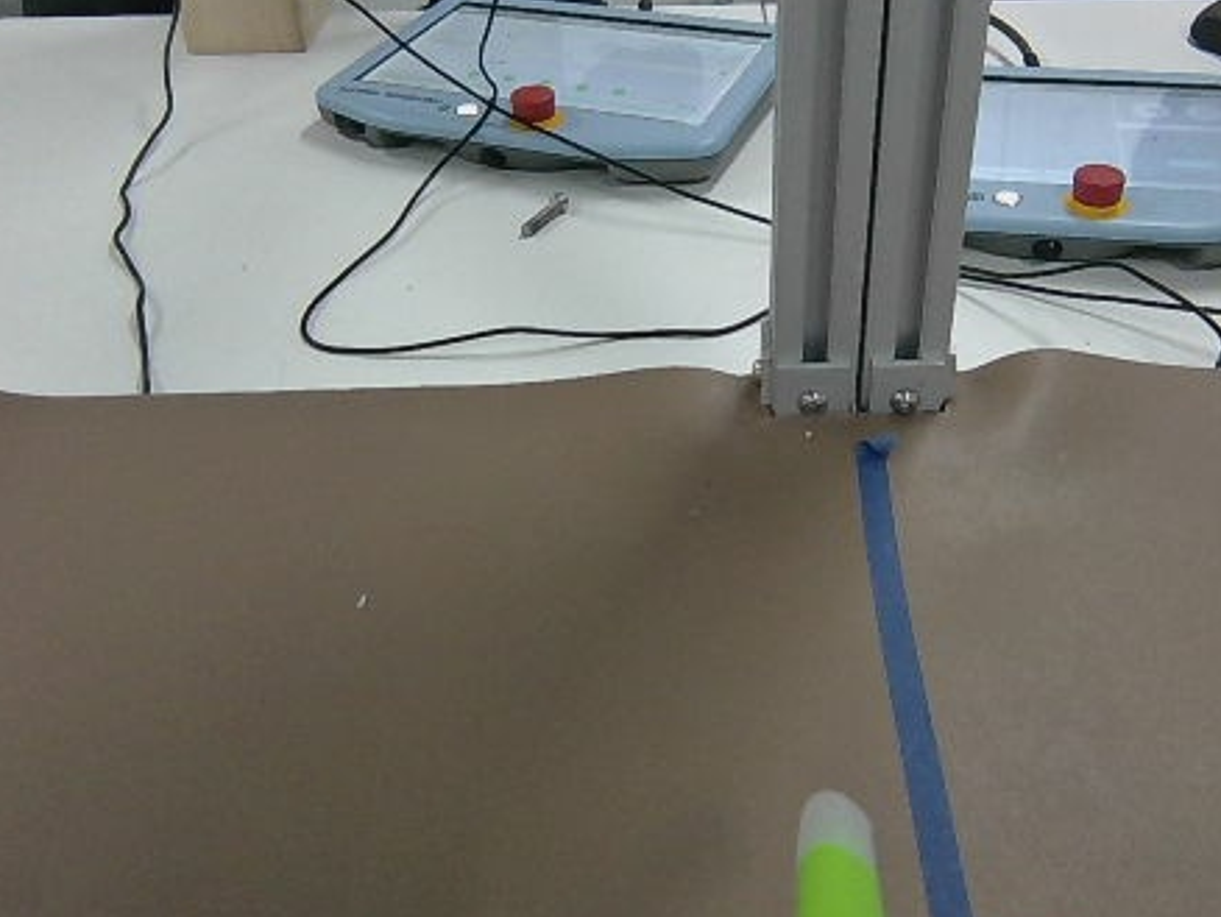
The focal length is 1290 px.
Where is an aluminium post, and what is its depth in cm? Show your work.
Position in the image: (862, 32)
Edges: (780, 52), (983, 58)
Apparent span = √((983 - 780)² + (58 - 52)²) = 203 px
True span ≈ 6.1 cm
Depth = focal length · true span / apparent span = 1290 · 6.1 / 203 = 38.8 cm
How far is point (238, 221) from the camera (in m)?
0.808
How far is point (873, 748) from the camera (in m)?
0.346
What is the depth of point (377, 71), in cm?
92.2
